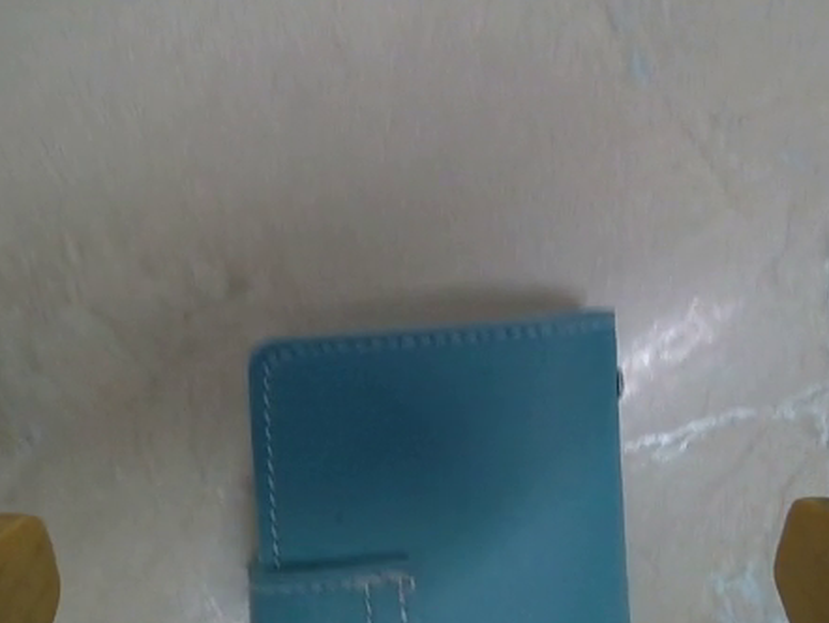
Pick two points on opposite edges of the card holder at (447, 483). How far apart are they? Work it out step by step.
Physical span ≈ 7.4 cm
Edge pixels: (256, 533), (624, 517)
Span in pixels = √((624 - 256)² + (533 - 517)²) = 368 px
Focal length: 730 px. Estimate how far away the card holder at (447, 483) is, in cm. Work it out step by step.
Distance from the camera = focal length · physical span / span in pixels = 730 · 7.4 / 368 = 14.7 cm
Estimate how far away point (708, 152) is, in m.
0.169
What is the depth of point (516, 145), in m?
0.160
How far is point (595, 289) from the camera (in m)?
0.165
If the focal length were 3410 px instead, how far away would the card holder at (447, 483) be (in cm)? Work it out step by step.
Distance from the camera = focal length · physical span / span in pixels = 3410 · 7.4 / 368 = 68.6 cm
